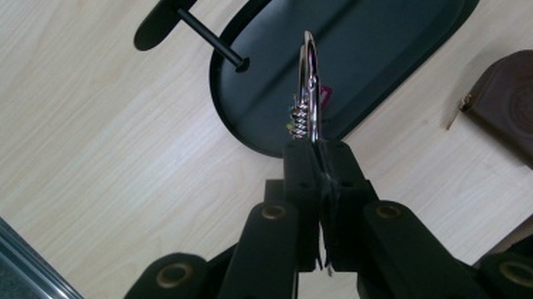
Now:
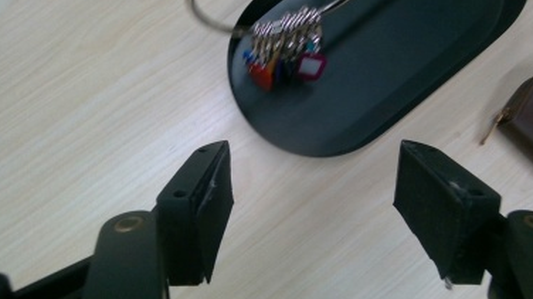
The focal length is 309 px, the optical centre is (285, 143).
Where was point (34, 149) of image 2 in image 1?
[74, 167]
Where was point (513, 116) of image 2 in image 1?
[473, 104]
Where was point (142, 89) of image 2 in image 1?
[147, 111]
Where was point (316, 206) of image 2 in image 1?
hidden
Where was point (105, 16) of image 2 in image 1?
[108, 52]
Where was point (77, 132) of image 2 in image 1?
[103, 151]
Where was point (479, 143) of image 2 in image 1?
[446, 128]
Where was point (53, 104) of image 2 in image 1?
[81, 130]
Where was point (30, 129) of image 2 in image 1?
[68, 152]
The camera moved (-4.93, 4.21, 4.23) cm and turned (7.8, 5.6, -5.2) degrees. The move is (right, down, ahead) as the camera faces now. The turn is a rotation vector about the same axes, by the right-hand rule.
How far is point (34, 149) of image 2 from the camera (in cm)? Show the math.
Match in image 1: (74, 167)
Lens distortion: small
Without the rotation = (74, 167) rotated by (-7.8, -5.6, 5.2) degrees = (19, 191)
Disparity in y = 191 - 149 = 42 px
Pixels from centre = 191 - 143 = 48 px
Depth = (focal length · move down - pixels from centre · move ahead) / disparity = (309 · 4.21 - 48 · 4.23) / 42 = (1300.89 - 203.04) / 42 = 1097.85 / 42 = 26.1 cm
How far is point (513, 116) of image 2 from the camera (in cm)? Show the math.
Match in image 1: (473, 104)
Lens distortion: small
Without the rotation = (473, 104) rotated by (-7.8, -5.6, 5.2) degrees = (434, 162)
Disparity in x = 434 - 513 = -79 px
Pixels from centre = 434 - 285 = 149 px
Depth = (focal length · move right - pixels from centre · move ahead) / disparity = (309 · (-4.93) - 149 · 4.23) / (-79) = (-1523.37 - 630.27) / (-79) = -2153.64 / (-79) = 27.3 cm
